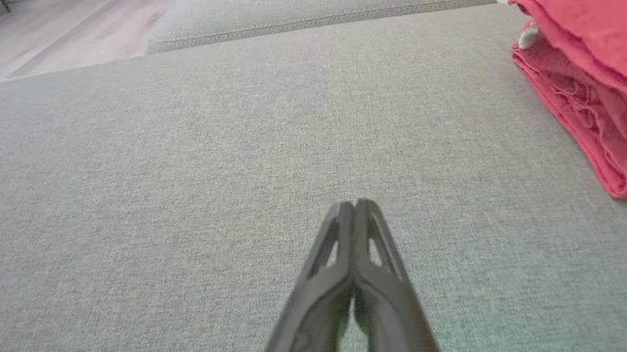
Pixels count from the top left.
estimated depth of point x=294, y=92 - 0.287 m
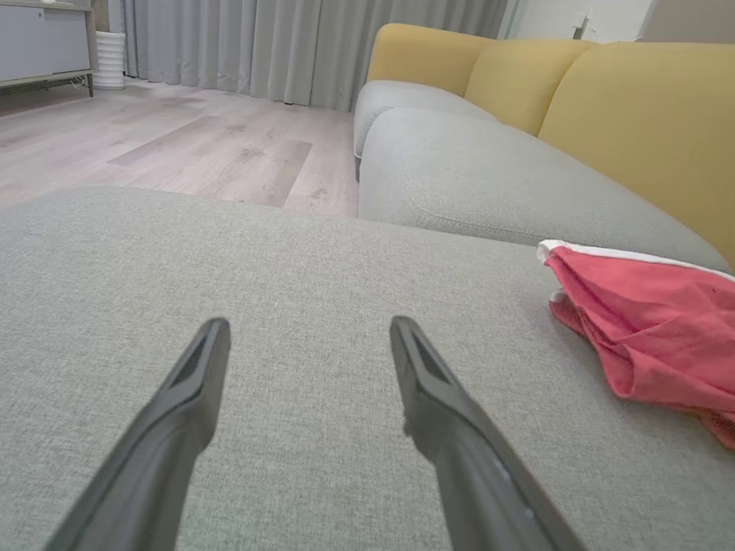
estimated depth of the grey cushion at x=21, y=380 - 0.175 m
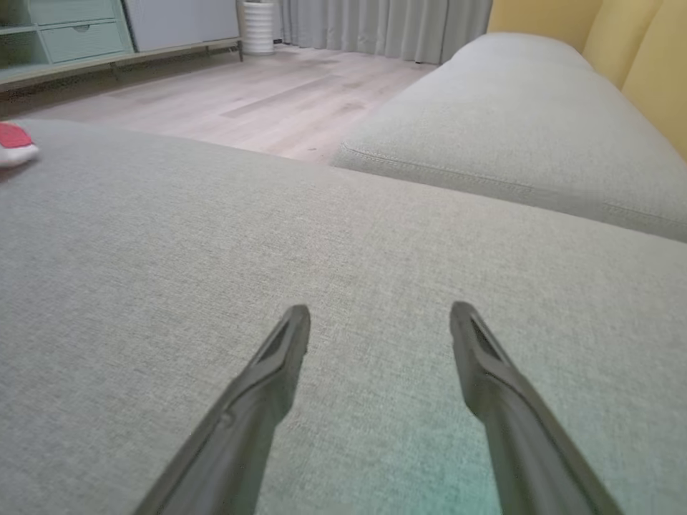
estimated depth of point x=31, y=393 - 0.144 m
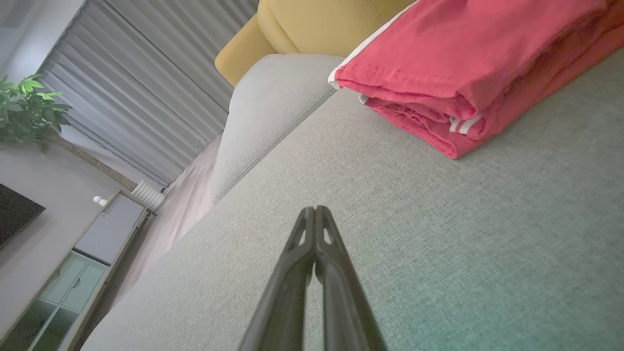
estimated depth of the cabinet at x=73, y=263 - 1.830 m
